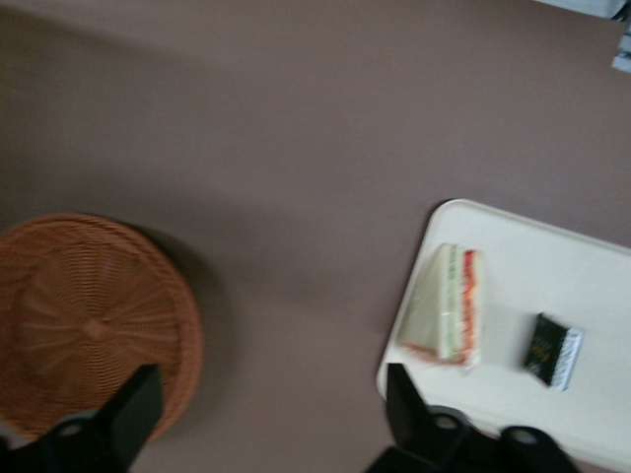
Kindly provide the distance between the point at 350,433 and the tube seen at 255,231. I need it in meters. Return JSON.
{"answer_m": null}
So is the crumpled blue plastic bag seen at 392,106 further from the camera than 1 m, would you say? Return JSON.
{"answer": null}
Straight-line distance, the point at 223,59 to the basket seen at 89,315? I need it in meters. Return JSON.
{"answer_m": 0.360}
